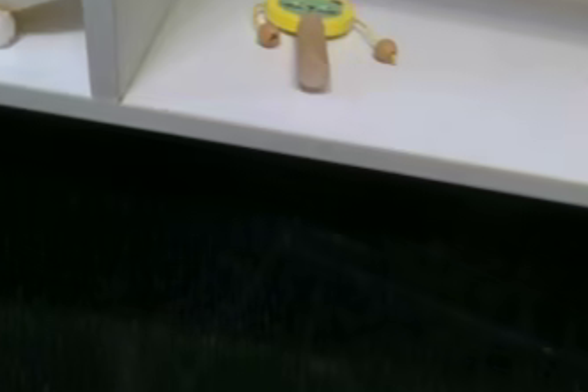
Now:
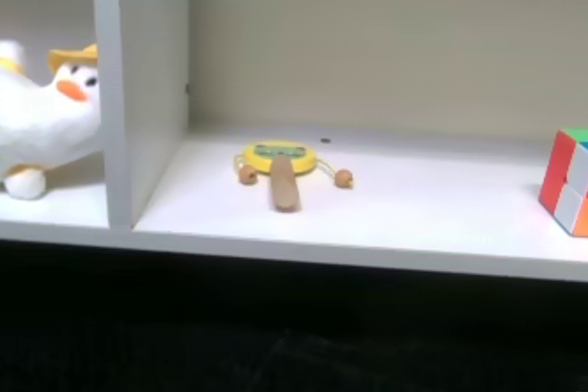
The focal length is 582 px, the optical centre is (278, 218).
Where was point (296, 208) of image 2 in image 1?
[325, 88]
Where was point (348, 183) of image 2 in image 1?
[390, 57]
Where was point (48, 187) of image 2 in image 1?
[19, 31]
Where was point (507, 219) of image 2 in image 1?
[577, 126]
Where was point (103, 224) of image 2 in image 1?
[85, 92]
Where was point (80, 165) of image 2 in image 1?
[57, 6]
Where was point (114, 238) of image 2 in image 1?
[99, 110]
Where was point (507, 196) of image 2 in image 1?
[580, 93]
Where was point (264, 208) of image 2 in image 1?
[285, 84]
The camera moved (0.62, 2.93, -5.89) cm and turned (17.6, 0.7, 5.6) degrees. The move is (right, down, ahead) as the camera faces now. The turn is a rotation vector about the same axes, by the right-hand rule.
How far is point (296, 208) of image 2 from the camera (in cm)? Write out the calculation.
Same point in image 1: (325, 88)
Lens distortion: small
Corrected for the turn = (325, 88) rotated by (-17.6, -0.7, -5.6) degrees = (313, 265)
Shift in y = 265 − 208 = 57 px
Pixels from centre = 265 − 218 = 47 px
Depth = (focal length × move down − pixels from centre × move ahead) / shift = (582 × 2.93 − 47 × (-5.89)) / 57 = (1705.26 − (-276.83)) / 57 = 1982.09 / 57 = 34.8 cm
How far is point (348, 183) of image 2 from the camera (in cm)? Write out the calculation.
Same point in image 1: (390, 57)
Lens distortion: small
Corrected for the turn = (390, 57) rotated by (-17.6, -0.7, -5.6) degrees = (371, 230)
Shift in y = 230 − 183 = 47 px
Pixels from centre = 230 − 218 = 12 px
Depth = (focal length × move down − pixels from centre × move ahead) / shift = (582 × 2.93 − 12 × (-5.89)) / 47 = (1705.26 − (-70.68)) / 47 = 1775.94 / 47 = 37.8 cm
